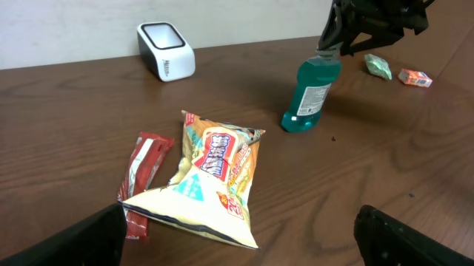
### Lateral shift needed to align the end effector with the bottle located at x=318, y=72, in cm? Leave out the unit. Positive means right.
+12.0

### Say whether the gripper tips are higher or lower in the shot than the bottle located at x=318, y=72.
lower

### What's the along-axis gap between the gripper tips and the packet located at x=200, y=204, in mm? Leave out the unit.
114

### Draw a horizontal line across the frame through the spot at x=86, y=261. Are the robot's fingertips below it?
no

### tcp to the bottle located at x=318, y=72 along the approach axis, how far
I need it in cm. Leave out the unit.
29.2

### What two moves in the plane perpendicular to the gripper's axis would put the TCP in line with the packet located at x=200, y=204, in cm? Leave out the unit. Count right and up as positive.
(-3.8, -9.8)

